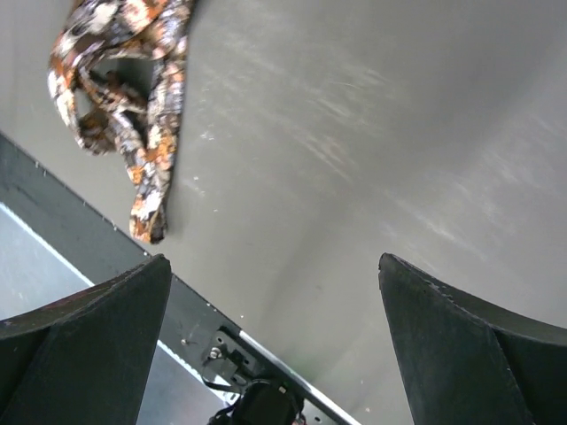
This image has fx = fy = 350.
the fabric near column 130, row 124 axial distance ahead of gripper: 21.0 cm
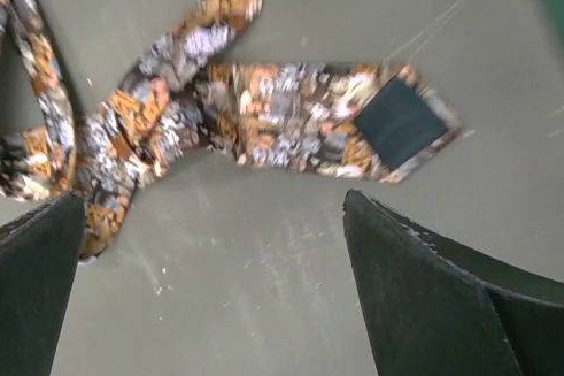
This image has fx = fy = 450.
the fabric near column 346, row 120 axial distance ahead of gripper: 13.2 cm
